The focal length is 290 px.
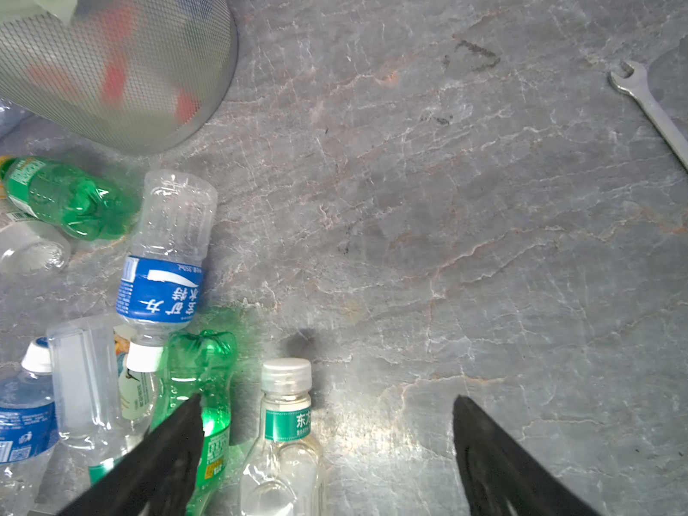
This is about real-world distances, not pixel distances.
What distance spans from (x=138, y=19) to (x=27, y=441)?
1.136ft

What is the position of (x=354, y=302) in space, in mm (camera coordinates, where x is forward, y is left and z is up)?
(262, -9, -37)

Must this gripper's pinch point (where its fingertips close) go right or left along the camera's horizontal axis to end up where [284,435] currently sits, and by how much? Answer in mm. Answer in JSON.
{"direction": "left", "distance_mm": 37}

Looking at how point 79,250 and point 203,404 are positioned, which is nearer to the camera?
point 203,404

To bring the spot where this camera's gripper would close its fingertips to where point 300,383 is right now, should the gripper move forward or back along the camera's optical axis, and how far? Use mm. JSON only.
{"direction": "forward", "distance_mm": 128}

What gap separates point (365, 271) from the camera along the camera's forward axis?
0.264 m

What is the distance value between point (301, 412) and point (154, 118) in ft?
0.927

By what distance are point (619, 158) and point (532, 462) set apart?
0.280 m

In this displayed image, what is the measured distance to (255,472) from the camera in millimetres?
207

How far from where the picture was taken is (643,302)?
0.234 m

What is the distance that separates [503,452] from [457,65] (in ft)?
0.989

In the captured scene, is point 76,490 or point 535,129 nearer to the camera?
point 535,129

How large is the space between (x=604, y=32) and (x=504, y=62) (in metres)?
0.082

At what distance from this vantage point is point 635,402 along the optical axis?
0.746ft

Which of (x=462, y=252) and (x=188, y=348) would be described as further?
(x=462, y=252)

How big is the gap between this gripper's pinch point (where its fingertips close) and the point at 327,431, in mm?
183

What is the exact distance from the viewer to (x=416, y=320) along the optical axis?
253mm

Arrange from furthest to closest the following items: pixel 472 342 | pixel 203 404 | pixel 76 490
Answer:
pixel 76 490 > pixel 472 342 > pixel 203 404

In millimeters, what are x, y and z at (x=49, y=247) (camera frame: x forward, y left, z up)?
(287, 312, 10)

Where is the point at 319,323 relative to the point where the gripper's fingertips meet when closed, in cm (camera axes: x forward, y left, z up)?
(16.9, 1.6, -0.8)

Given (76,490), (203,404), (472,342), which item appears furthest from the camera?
(76,490)

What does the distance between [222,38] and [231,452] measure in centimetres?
37.6

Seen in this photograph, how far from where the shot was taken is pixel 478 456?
81mm

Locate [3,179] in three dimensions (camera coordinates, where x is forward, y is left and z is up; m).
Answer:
(0.288, 0.369, 0.079)

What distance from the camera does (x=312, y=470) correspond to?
212 mm

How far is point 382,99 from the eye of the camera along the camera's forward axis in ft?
0.920

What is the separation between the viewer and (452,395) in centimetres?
24.4
